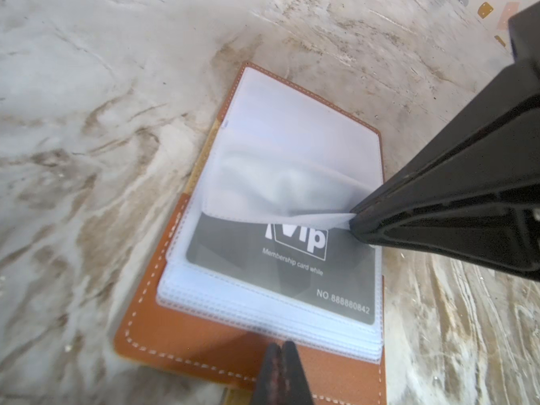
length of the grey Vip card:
8.5 centimeters
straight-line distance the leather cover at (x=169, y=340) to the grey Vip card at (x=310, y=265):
6.1 centimeters
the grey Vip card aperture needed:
3.0 centimeters
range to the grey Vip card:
11.9 centimeters
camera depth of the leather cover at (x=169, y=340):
9.1 centimeters
